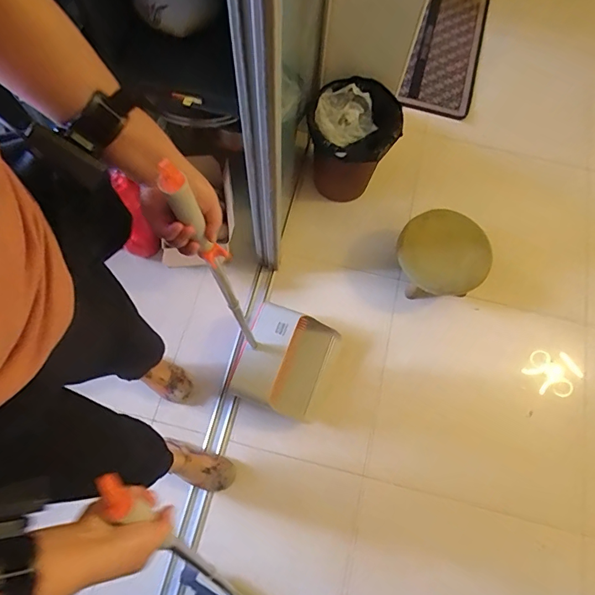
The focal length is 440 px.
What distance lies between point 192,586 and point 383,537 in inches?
20.30

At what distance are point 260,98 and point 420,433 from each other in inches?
40.81

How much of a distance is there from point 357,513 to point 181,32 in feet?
4.33

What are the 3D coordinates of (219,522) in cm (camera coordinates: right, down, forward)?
(-21.0, 60.9, 118.4)

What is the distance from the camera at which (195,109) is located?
1.11 metres

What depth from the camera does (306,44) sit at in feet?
3.87

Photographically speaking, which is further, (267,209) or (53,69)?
(267,209)

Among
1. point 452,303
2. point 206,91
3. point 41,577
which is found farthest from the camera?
point 452,303

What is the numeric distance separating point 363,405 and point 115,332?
2.624 feet

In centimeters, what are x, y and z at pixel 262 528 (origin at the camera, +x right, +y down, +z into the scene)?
(-9.6, 63.0, 119.0)

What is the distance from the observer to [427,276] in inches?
52.78

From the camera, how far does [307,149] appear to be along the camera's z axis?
5.369ft

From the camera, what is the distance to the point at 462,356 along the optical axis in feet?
4.56

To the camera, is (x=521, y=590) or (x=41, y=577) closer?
(x=41, y=577)

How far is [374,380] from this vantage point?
1360 mm

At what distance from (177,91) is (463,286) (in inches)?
37.76

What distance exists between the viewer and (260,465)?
1249 mm

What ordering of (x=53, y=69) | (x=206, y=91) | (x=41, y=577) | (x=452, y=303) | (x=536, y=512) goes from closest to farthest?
1. (x=41, y=577)
2. (x=53, y=69)
3. (x=206, y=91)
4. (x=536, y=512)
5. (x=452, y=303)

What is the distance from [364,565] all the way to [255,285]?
871 millimetres

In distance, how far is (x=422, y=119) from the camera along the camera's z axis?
1.77 m

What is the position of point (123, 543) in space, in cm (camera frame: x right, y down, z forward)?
(-15.8, 22.4, 39.7)

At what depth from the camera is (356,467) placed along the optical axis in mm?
1256
